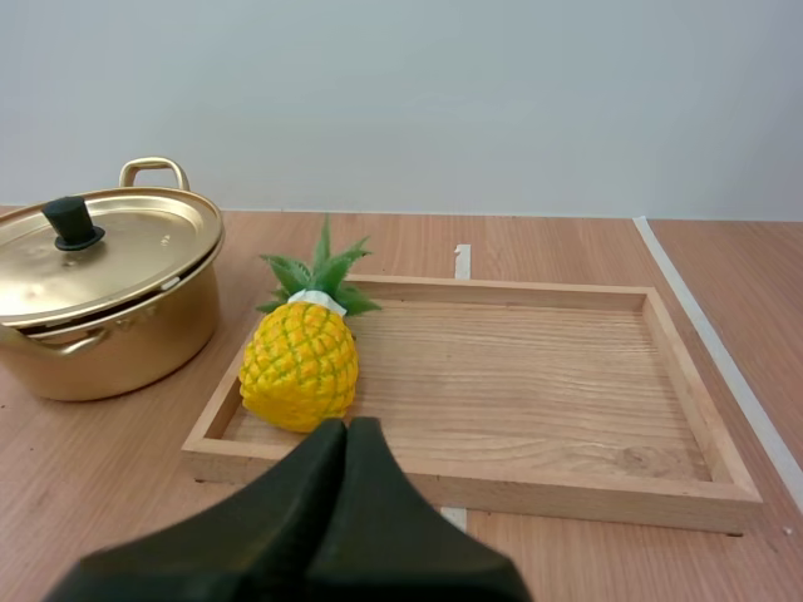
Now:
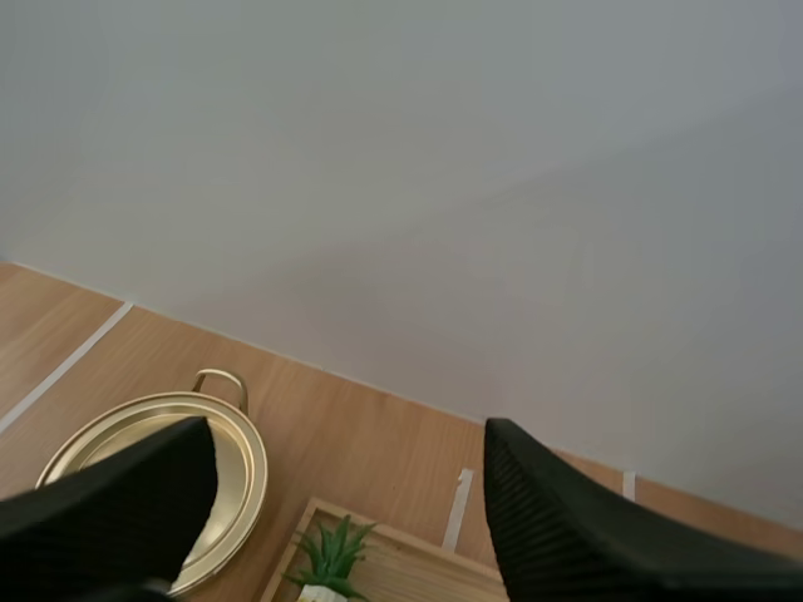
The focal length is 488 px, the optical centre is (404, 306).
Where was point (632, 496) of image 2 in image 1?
[649, 231]
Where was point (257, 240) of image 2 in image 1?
[172, 28]
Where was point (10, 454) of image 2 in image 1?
out of view
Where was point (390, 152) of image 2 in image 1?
out of view
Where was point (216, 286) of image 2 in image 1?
[141, 128]
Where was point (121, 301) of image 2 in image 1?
hidden
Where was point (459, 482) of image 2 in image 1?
[457, 253]
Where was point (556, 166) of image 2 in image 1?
out of view
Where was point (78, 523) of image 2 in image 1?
on the gripper
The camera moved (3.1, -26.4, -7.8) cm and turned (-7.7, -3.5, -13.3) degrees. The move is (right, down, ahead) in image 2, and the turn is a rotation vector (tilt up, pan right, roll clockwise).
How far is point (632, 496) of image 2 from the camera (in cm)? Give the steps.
Same point in image 1: (649, 231)
Lens distortion: small
Corrected for the turn = (649, 231) rotated by (7.7, 3.5, 13.3) degrees = (713, 225)
Parallax in y = 225 − 496 = -271 px
Pixels from centre = 225 − 306 = -81 px
Depth = (focal length × move down − pixels from centre × move ahead) / parallax = (488 × (-26.4) − (-81) × (-7.8)) / (-271) = (-12883.2 − 631.8) / (-271) = -13515 / (-271) = 49.9 cm
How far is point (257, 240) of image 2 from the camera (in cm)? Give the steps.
Same point in image 1: (172, 28)
Lens distortion: small
Corrected for the turn = (172, 28) rotated by (7.7, 3.5, 13.3) degrees = (269, -106)
Parallax in y = -106 − 240 = -346 px
Pixels from centre = -106 − 306 = -412 px
Depth = (focal length × move down − pixels from centre × move ahead) / parallax = (488 × (-26.4) − (-412) × (-7.8)) / (-346) = (-12883.2 − 3213.6) / (-346) = -16096.8 / (-346) = 46.5 cm
